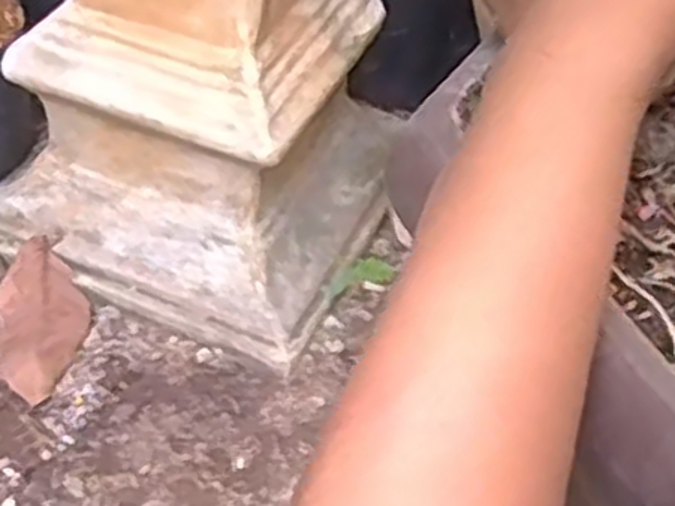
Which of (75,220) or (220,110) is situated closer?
(220,110)

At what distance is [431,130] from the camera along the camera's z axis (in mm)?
305

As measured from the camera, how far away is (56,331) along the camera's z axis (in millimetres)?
789

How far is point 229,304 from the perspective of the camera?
806 mm

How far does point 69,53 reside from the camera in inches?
29.68

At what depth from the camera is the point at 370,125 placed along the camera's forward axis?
3.175 ft

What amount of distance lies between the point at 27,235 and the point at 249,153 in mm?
250

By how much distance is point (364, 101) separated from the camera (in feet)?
3.330

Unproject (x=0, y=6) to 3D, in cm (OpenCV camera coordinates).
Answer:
(-30.2, -22.1, 83.6)

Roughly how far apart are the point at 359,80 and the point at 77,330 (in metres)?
0.410

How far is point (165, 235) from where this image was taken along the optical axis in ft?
2.724

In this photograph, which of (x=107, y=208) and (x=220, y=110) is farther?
(x=107, y=208)

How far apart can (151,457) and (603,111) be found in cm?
57.3

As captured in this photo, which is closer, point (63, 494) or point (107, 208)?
point (63, 494)

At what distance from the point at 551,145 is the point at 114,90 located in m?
0.569

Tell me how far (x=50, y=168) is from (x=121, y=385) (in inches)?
8.47

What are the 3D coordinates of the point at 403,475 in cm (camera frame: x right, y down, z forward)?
(1.4, 4.6, 20.0)

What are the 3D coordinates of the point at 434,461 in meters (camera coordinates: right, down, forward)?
(0.020, 0.044, 0.202)

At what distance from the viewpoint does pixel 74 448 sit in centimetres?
72.6

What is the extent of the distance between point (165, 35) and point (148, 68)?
0.029m

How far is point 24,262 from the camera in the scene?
2.735ft
